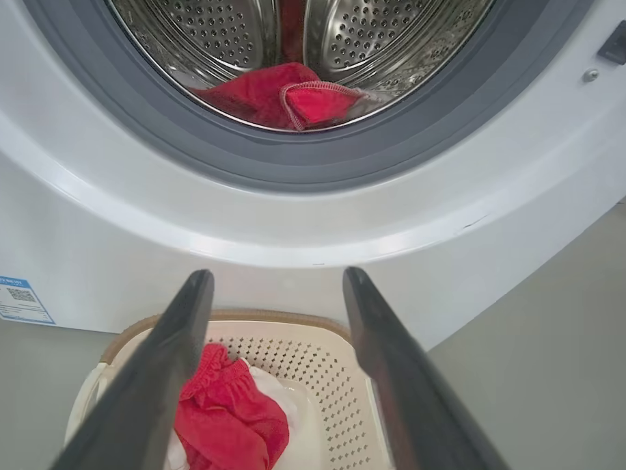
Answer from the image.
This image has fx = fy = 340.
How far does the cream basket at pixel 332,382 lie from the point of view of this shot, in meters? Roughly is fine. Roughly 0.44 meters.
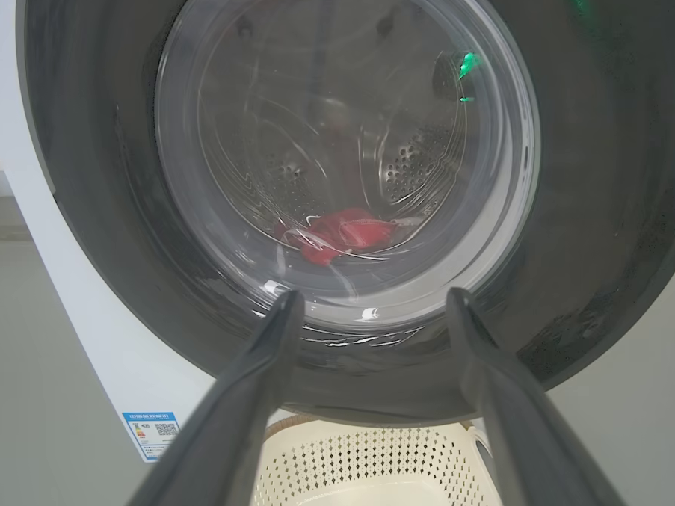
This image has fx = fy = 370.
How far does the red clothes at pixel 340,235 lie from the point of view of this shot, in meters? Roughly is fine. Roughly 0.46 meters.
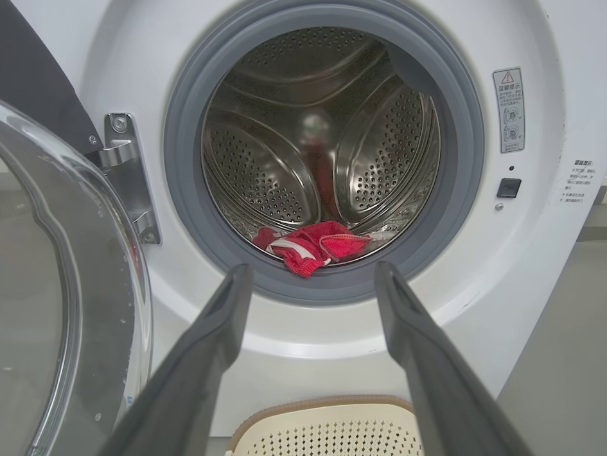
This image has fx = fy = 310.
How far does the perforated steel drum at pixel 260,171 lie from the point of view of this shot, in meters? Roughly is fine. Roughly 0.71 meters.
